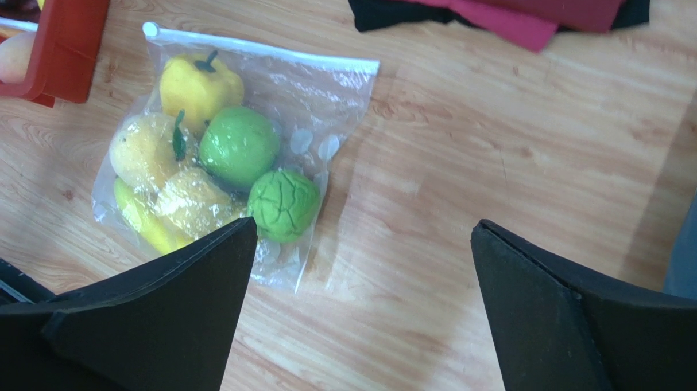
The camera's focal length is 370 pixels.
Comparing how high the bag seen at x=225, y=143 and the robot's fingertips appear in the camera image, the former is higher.
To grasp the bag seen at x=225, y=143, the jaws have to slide left.
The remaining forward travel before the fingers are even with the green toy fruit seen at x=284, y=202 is 0.119 m.
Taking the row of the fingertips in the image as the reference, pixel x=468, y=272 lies below it.
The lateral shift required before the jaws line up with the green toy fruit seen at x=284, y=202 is 0.071 m to the left.
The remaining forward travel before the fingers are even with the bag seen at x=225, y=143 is 0.172 m.
